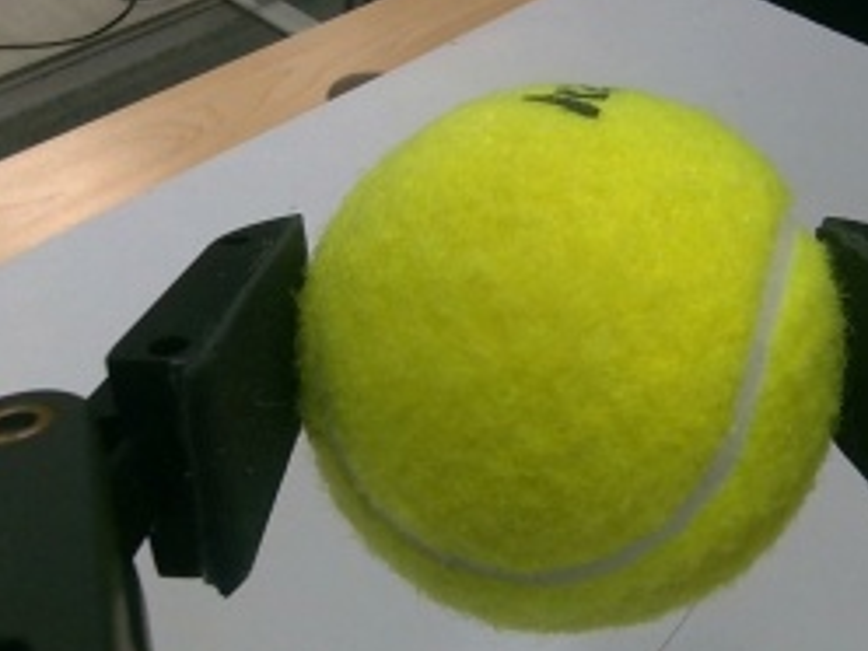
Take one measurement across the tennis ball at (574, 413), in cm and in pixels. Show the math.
Physical size ≈ 5.3 cm
Edges: (574, 85), (574, 631)
Size in pixels = 631 − 85 = 546 px
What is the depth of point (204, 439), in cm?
7.4
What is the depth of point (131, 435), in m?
0.074
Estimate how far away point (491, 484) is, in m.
0.063
